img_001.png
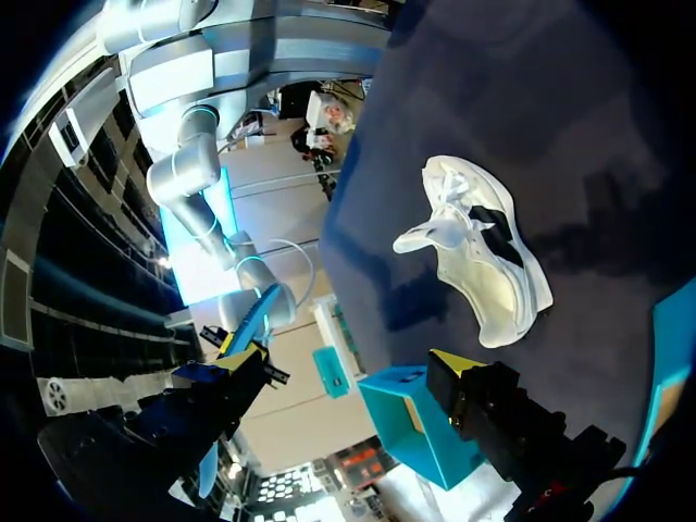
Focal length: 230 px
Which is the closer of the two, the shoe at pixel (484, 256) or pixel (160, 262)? The shoe at pixel (484, 256)
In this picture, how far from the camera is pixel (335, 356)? About 1.73m
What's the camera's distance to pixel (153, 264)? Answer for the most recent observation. About 4.39m
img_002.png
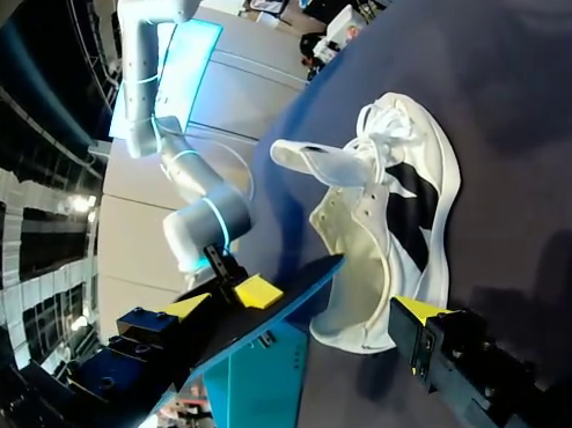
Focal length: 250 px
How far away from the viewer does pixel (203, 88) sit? About 2.14m
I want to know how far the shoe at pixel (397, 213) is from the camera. About 0.18m
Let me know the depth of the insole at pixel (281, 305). About 0.16m
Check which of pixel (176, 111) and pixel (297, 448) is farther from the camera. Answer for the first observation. Pixel (297, 448)
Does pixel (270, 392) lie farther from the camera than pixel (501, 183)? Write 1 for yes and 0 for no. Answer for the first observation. 1
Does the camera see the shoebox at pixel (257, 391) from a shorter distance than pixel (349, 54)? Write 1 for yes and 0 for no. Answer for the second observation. 1
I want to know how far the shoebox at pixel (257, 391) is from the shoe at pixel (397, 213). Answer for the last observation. About 0.38m
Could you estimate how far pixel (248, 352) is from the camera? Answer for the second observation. About 0.35m
